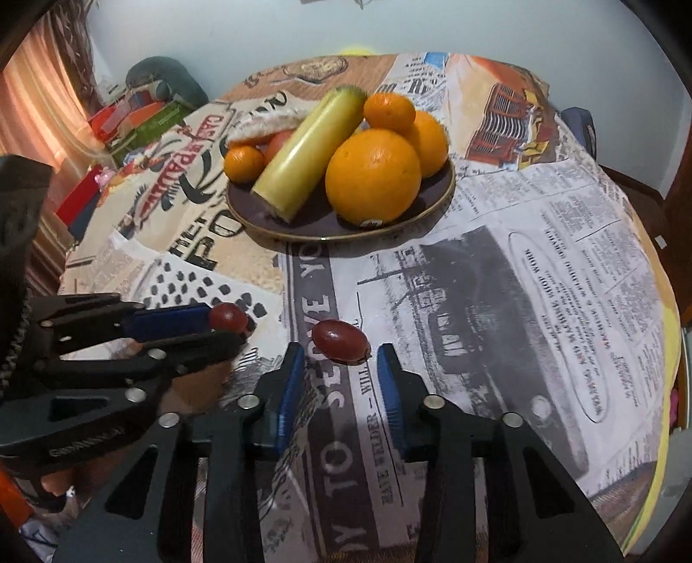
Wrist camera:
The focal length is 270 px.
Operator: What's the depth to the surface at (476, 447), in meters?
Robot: roughly 0.06 meters
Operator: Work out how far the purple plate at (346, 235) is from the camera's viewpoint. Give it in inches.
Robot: roughly 6 inches
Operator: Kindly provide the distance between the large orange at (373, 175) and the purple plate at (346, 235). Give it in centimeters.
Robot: roughly 4 centimeters
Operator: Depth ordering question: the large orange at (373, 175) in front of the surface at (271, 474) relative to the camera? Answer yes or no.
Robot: no
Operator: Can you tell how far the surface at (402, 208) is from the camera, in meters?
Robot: roughly 0.15 meters
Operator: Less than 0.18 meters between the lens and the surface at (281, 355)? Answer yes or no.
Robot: yes
